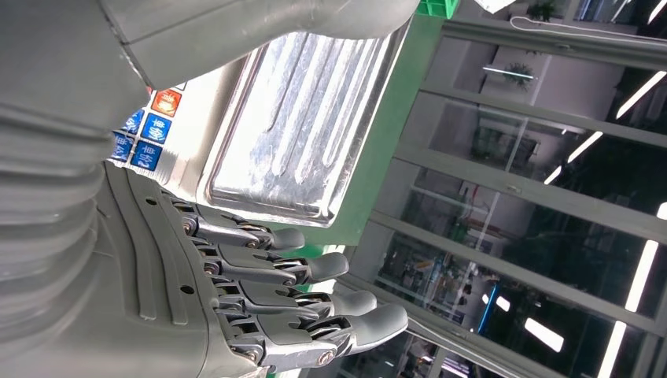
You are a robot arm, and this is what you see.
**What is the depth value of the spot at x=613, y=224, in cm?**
About 235.9 cm.

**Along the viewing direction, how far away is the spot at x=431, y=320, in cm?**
Estimated at 256.4 cm.

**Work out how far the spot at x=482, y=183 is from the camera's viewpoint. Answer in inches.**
Close to 109.0 in.

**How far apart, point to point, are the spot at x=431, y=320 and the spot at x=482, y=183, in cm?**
They're about 115.9 cm apart.

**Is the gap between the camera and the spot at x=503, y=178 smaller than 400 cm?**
Yes

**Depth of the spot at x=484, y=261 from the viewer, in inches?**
101.8 in from the camera.

